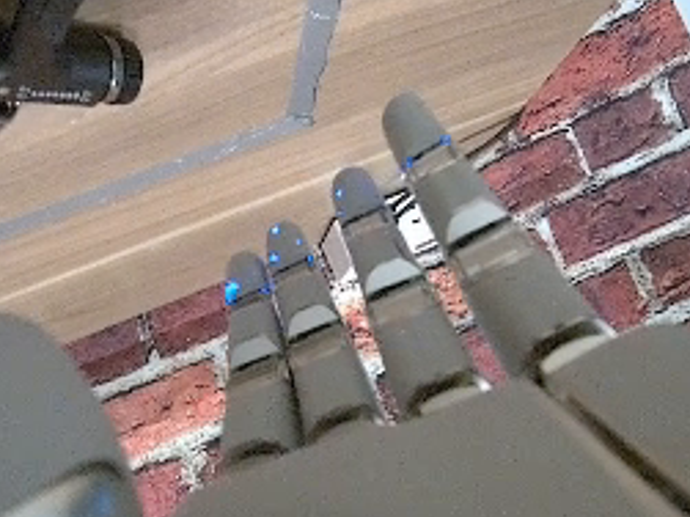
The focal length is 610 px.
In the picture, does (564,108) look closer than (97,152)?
No

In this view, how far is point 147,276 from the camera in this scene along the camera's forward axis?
47.9 centimetres

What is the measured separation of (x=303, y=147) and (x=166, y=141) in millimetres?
110

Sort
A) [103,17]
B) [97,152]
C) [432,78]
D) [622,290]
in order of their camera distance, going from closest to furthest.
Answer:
[103,17] < [97,152] < [432,78] < [622,290]

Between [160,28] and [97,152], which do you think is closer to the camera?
[160,28]

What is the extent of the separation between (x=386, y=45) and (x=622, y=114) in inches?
16.30

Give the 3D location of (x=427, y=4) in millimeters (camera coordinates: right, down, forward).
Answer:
(38, -114, 314)

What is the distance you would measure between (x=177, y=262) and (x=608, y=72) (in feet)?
1.533

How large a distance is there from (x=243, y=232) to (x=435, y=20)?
22.6 cm

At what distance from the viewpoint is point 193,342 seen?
0.566 metres

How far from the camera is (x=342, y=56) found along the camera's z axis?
320 mm

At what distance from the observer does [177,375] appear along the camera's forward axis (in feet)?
1.809

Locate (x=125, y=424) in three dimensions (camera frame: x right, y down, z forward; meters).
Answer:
(-0.202, 0.140, 0.530)

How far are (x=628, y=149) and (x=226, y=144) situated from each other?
46.6 centimetres

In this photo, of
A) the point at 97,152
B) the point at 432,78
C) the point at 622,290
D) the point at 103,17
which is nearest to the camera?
the point at 103,17

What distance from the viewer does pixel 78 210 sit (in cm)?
33.1

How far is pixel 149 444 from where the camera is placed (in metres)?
0.528

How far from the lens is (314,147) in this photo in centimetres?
40.7

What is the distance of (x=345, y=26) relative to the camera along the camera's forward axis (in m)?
0.297

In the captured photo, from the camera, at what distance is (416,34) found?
0.337 m

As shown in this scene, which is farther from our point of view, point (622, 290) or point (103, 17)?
point (622, 290)

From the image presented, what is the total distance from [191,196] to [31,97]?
185mm

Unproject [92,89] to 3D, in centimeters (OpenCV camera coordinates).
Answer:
(-9.2, -5.6, 21.2)
